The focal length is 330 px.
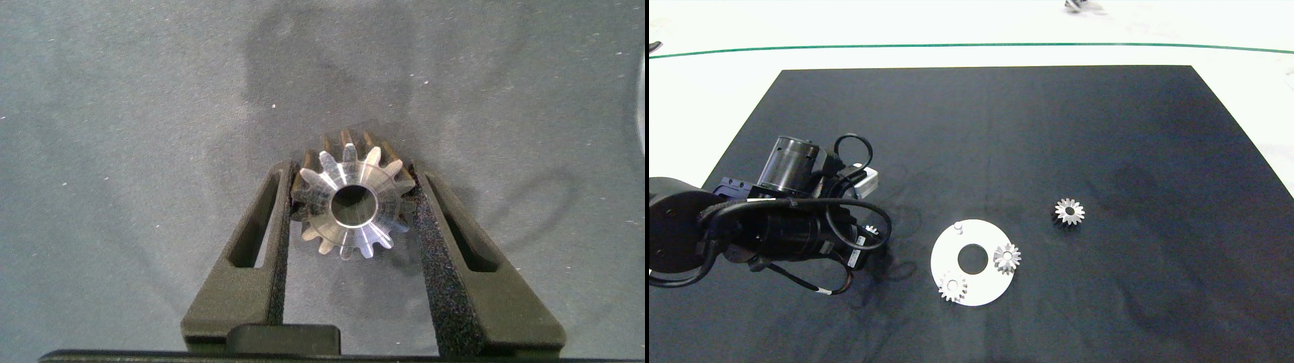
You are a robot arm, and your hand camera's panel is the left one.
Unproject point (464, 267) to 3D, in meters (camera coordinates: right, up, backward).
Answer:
(0.033, -0.020, -0.077)

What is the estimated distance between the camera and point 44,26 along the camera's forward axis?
0.11 meters

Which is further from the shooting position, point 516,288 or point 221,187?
point 221,187

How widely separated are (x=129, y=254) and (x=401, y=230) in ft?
0.39

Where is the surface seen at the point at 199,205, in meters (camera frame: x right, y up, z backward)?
(-0.052, -0.010, -0.138)

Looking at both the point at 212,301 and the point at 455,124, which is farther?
the point at 455,124

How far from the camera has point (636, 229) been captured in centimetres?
14.4

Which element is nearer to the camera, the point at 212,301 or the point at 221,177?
the point at 212,301

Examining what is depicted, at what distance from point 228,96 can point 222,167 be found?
0.03 meters

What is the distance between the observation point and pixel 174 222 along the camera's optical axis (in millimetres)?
141

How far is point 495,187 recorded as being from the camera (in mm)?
137

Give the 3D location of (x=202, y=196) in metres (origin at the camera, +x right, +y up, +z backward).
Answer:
(-0.050, -0.006, -0.136)

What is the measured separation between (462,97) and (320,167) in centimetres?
6.0

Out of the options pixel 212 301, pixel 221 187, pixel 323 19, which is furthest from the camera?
pixel 221 187

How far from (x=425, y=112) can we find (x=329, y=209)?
2.08 inches

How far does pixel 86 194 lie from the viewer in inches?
5.35

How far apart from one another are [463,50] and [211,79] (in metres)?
0.09

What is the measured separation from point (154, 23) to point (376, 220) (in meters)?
0.10

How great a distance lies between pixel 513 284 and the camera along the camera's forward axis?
0.07m

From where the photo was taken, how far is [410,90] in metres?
0.12

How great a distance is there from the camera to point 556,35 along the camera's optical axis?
4.58 inches

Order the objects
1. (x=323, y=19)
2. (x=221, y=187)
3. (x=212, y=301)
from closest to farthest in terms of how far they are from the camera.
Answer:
1. (x=212, y=301)
2. (x=323, y=19)
3. (x=221, y=187)

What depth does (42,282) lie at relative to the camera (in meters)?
0.15
